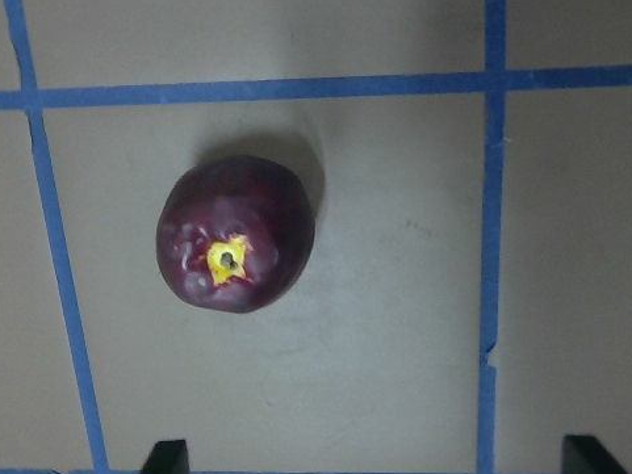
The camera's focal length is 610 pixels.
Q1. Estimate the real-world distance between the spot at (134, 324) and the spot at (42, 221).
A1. 7.8 centimeters.

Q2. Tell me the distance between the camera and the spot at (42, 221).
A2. 34.0 centimeters.

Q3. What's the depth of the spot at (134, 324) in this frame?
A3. 35.8 centimeters.

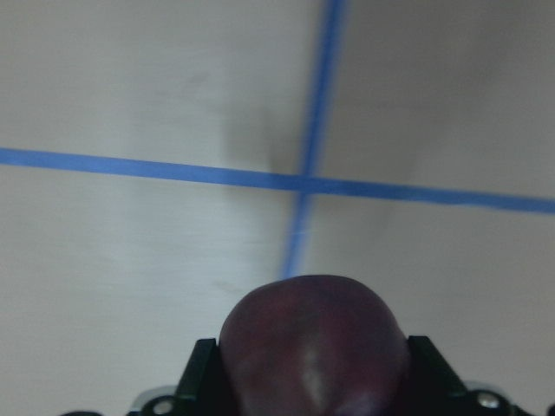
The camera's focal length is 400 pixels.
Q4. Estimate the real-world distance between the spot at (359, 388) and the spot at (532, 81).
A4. 20.5 centimeters.

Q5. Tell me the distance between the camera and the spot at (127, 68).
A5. 21.8 centimeters.

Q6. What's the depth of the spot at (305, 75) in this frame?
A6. 22.1 centimeters.

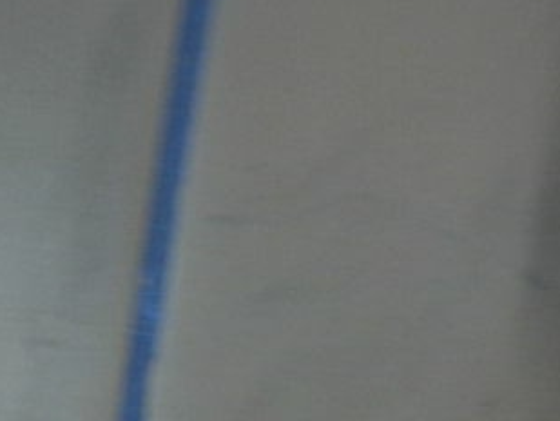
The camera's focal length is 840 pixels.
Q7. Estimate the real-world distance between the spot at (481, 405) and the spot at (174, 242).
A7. 12.3 centimeters.

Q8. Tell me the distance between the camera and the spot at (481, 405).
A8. 29.7 centimeters.

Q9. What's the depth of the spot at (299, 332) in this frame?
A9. 29.3 centimeters.

